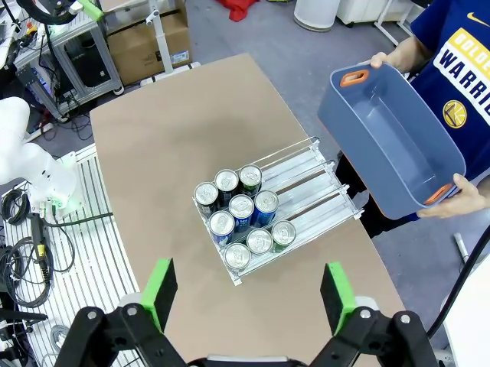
Does the green can at (283, 229) span less than 10 centimetres in width?
Options: Yes | No
Answer: Yes
What 3D move in camera directions (left/right, up/down, forward/back) takes the blue can at (266, 199) to the position of the green can at (283, 229)?
Options: 3.4 centimetres to the left, 6.1 centimetres up and 2.3 centimetres back | 3.4 centimetres to the left, 6.1 centimetres down and 2.3 centimetres back | 3.4 centimetres to the right, 6.1 centimetres up and 2.3 centimetres back | 3.4 centimetres to the right, 6.1 centimetres down and 2.3 centimetres back
Answer: 3.4 centimetres to the right, 6.1 centimetres down and 2.3 centimetres back
